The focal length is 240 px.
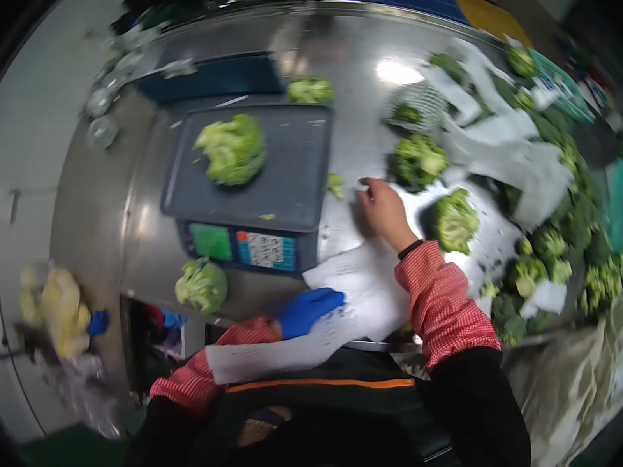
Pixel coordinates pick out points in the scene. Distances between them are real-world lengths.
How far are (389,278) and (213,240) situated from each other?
0.362 meters

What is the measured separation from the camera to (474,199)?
0.478m

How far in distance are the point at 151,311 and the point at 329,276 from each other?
103.8 centimetres

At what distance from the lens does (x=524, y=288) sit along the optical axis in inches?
13.44

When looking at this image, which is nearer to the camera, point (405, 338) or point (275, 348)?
point (275, 348)

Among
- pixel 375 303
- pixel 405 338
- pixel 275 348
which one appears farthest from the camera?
pixel 405 338

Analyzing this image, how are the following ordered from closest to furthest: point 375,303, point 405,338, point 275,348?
point 275,348 < point 375,303 < point 405,338

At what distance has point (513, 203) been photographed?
406 millimetres

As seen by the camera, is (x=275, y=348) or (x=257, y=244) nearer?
(x=275, y=348)

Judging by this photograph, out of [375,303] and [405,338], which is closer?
[375,303]

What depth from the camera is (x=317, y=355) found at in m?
0.317

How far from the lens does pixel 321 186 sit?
38.8 cm

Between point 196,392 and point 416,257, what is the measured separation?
369 millimetres

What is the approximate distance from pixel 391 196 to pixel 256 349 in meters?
0.321

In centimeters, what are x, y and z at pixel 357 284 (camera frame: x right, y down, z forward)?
(8.6, 9.4, 43.0)

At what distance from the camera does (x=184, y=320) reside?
36.63 inches

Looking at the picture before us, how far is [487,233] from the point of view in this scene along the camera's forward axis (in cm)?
46.6

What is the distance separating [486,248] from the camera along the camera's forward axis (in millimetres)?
464

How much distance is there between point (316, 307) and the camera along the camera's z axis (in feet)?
1.091

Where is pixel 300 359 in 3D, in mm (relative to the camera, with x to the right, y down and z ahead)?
(-16, 177, 302)

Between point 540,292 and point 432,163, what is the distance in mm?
370

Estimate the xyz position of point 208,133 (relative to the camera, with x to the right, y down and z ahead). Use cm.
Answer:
(-15.3, -15.0, 31.1)

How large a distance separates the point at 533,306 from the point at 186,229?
0.764m
